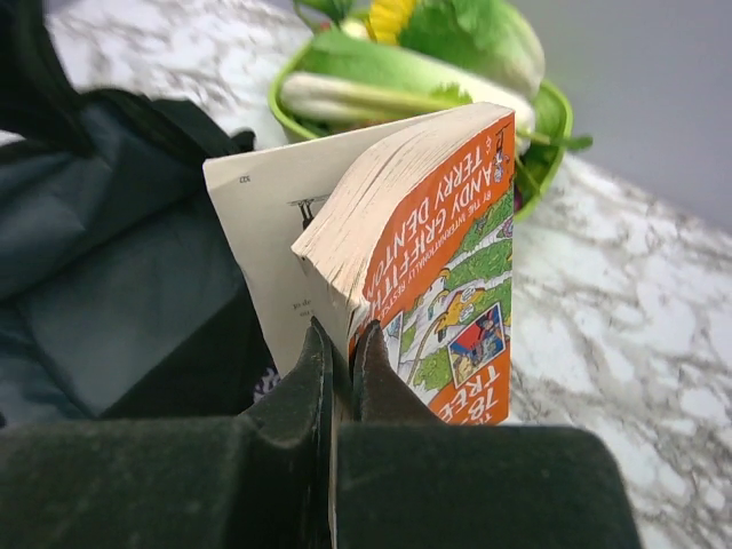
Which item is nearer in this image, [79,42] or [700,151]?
[700,151]

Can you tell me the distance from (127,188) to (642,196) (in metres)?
0.660

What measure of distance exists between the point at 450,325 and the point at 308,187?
0.274ft

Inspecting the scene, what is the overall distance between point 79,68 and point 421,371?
2.309ft

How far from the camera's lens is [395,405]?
8.5 cm

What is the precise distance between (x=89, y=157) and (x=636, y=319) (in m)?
0.594

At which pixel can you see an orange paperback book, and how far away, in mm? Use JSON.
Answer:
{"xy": [446, 229], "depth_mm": 177}

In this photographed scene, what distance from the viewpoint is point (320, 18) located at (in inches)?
23.66

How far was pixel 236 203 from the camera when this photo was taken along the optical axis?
17.3 cm

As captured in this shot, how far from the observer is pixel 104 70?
0.633 m

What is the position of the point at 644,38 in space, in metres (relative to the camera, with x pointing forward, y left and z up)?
(0.507, -0.314, 0.273)

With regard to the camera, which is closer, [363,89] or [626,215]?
[363,89]

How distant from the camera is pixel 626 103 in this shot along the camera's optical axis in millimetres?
573

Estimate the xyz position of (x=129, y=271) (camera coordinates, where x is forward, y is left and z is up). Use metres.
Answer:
(0.455, 0.244, 0.005)

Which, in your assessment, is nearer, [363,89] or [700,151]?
[363,89]

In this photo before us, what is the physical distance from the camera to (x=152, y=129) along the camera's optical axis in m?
0.330

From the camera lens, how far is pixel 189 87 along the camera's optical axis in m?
0.637

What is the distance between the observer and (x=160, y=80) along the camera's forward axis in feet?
2.090
